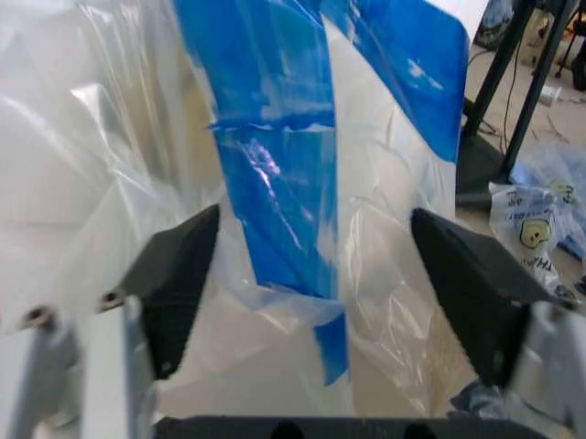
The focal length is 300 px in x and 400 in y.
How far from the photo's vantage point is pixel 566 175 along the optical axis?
102.1 cm

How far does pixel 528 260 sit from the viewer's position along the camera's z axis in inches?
36.29

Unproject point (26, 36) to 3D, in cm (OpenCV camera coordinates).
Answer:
(-16.0, -8.5, 17.8)

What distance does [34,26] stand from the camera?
17.9 centimetres

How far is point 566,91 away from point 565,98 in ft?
0.664

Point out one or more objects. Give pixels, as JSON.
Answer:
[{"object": "bag", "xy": [274, 184]}]

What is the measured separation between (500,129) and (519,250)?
0.677m

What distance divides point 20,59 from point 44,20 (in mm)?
23

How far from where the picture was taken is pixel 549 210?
90.9 cm

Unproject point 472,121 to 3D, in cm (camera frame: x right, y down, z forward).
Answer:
(73.6, -31.2, 120.5)

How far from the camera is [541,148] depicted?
113.6 centimetres

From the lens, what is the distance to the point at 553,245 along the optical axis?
36.49 inches

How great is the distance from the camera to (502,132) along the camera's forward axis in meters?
1.401

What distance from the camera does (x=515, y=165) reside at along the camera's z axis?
1088mm
